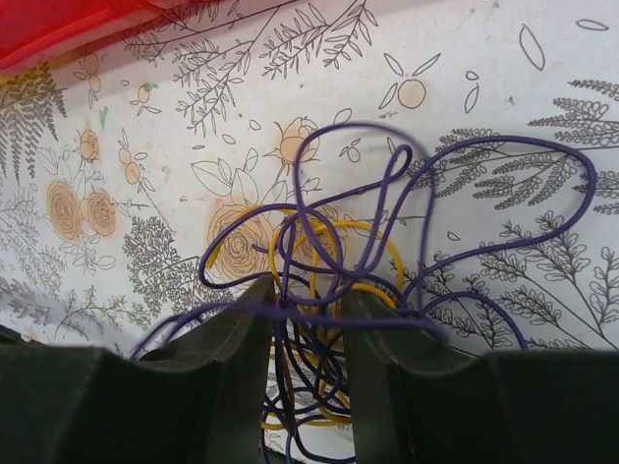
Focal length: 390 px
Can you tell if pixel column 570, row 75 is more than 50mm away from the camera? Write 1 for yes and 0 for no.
1
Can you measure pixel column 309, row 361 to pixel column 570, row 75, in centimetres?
about 13cm
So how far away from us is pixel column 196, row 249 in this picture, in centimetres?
about 19cm
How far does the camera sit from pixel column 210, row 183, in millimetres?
about 178mm
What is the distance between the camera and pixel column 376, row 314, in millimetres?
about 102mm
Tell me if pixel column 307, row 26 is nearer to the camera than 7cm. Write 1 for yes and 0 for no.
0
